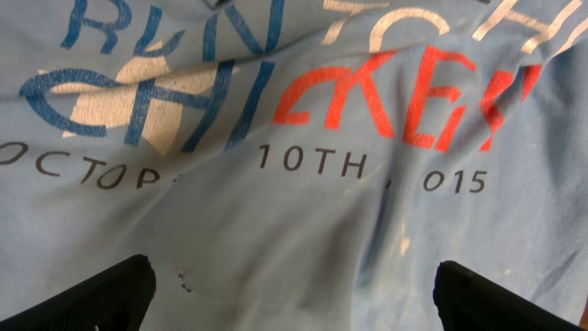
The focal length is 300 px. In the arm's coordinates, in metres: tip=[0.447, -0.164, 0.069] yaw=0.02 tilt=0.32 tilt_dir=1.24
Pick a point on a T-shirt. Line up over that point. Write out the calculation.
T-shirt: pixel (305, 146)
Spot straight below the gripper: (278, 205)
Gap right in the picture ≈ 0.015 m
Gap up in the picture ≈ 0.034 m
Picture right, in the arm's axes = (cos(yaw), sin(yaw)) = (cos(0.02), sin(0.02)) = (1.000, 0.020)
Picture up, in the arm's axes = (-sin(yaw), cos(yaw)) = (-0.020, 1.000)
Move = gap right · picture right + gap up · picture up = 0.015 · (1.000, 0.020) + 0.034 · (-0.020, 1.000) = (0.014, 0.034) m
Goal = tip + move = (0.447, -0.164) + (0.014, 0.034) = (0.461, -0.130) m
Distance to move = √(0.014² + 0.034²) = 0.037 m
Lined up before the move (within 0.02 m)? 0.037 ≥ 0.02, so no
